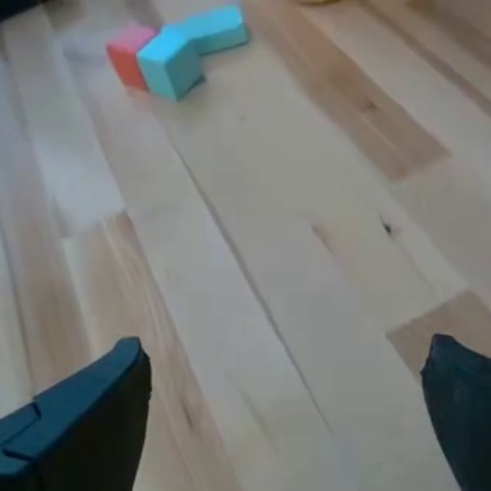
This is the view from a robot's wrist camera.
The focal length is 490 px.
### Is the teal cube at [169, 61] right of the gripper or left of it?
left

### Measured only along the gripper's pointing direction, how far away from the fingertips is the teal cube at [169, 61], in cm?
about 25.9 centimeters

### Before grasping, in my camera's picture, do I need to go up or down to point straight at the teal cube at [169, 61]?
up

